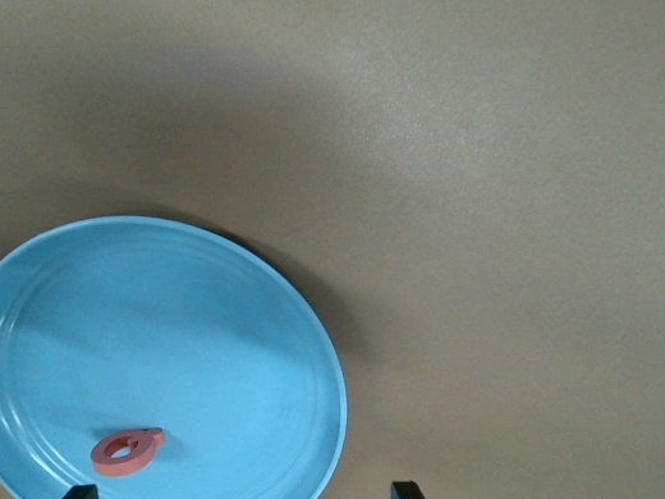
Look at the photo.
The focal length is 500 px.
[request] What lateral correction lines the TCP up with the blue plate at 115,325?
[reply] 7.2 centimetres left
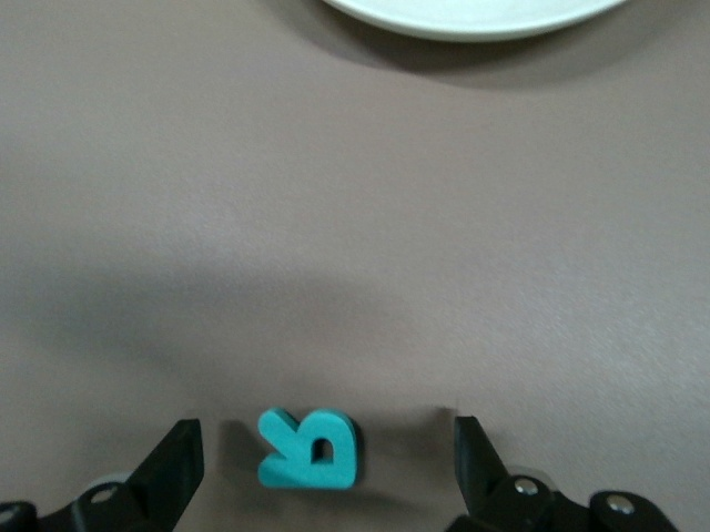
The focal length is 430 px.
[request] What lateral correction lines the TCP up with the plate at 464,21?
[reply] 4.9 centimetres right
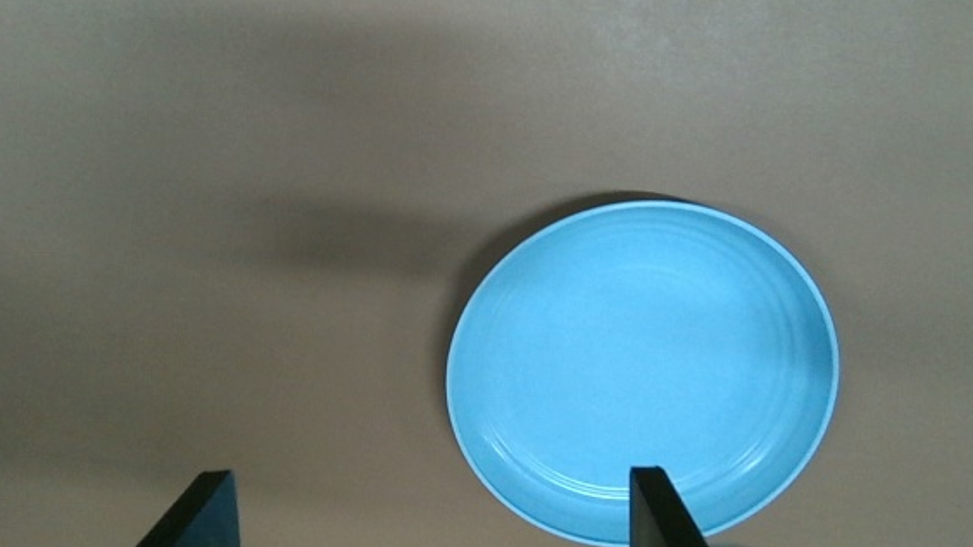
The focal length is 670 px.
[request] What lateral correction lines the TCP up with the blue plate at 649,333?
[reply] 10.2 centimetres right
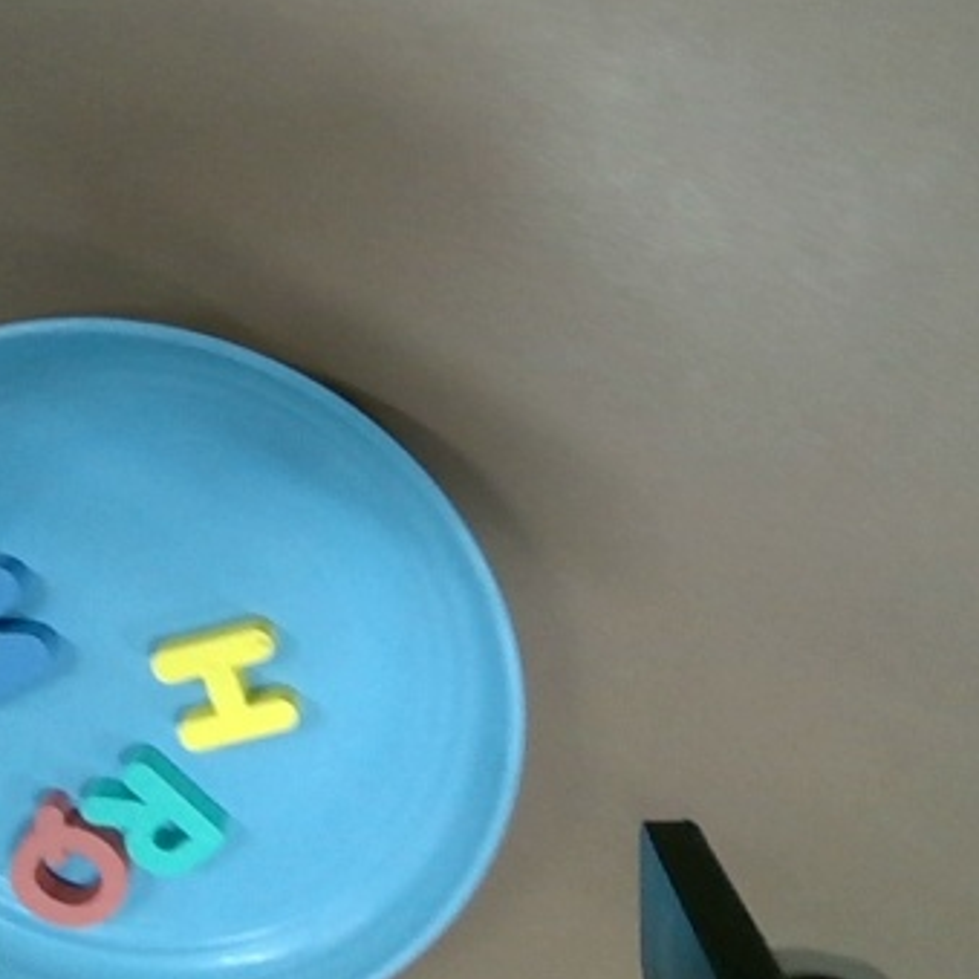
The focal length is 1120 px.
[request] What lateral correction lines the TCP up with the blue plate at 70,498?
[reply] 6.7 centimetres left
